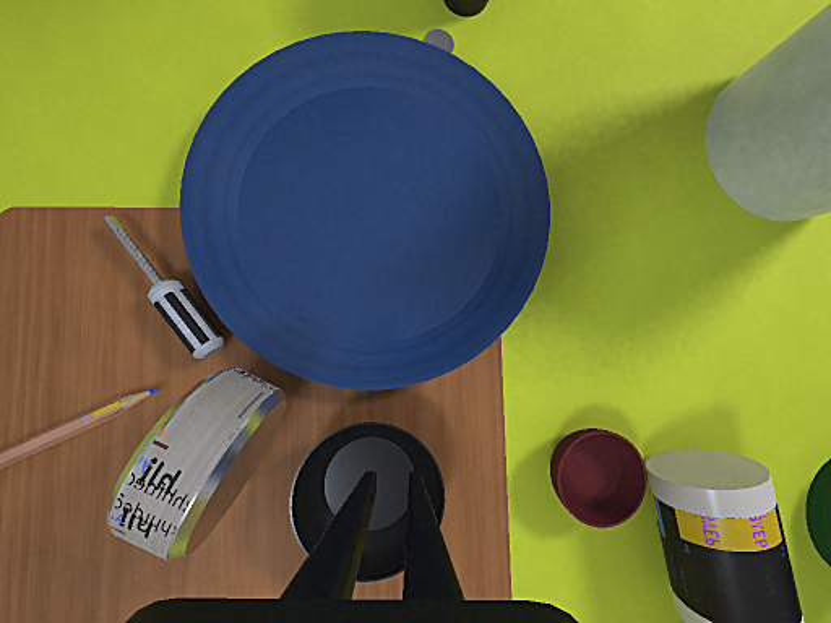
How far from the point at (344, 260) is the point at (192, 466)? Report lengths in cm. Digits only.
13.9

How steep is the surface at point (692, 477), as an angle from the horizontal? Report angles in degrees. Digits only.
90

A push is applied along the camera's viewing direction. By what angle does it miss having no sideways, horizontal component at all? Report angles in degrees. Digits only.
7

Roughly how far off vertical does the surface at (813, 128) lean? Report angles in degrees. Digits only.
3

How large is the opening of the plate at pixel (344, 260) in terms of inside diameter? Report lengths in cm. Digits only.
22.9

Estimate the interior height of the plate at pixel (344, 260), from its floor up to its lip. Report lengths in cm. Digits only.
1.3

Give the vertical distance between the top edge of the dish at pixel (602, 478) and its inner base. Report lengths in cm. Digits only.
1.7

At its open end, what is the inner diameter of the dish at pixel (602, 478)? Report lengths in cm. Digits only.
5.4

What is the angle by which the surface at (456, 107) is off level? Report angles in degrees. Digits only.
25

